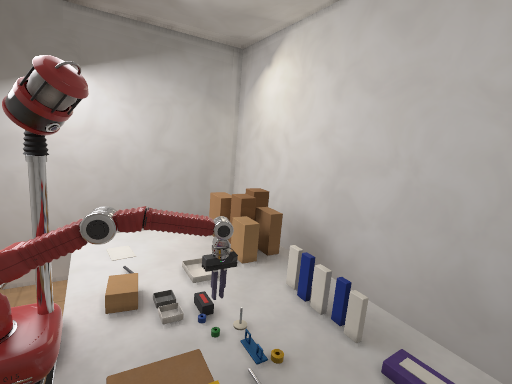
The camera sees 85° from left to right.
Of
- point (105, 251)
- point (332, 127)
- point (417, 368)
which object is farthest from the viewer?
point (332, 127)

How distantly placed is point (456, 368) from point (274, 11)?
2.50m

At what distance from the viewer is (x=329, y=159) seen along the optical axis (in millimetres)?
2107

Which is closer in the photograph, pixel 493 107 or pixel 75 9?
pixel 493 107

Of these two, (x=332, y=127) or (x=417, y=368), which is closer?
(x=417, y=368)

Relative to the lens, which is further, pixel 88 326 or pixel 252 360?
pixel 88 326

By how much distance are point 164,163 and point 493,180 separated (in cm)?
274.7

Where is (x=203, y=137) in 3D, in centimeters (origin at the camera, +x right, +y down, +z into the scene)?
(-60.4, -62.7, 320.7)

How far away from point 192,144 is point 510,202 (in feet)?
8.97

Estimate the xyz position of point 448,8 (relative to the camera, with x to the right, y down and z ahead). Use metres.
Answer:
(0.961, -0.916, 1.392)

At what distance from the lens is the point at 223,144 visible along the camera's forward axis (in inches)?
131.81

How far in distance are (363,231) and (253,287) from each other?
847 mm

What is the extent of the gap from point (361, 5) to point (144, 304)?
2.19 metres

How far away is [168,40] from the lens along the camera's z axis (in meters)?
2.82

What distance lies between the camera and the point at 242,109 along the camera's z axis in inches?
129.13

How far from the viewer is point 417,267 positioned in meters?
1.55

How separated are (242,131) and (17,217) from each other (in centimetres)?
232.9

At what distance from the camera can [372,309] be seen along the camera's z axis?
1398 millimetres

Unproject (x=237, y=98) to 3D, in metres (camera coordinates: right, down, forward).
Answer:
(-0.220, -1.114, 3.322)

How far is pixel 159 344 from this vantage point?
1.05 meters

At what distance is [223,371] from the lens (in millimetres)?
954

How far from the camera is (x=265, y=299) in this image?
140.8cm

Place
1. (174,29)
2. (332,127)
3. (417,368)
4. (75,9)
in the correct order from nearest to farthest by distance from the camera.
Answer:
(417,368)
(332,127)
(75,9)
(174,29)
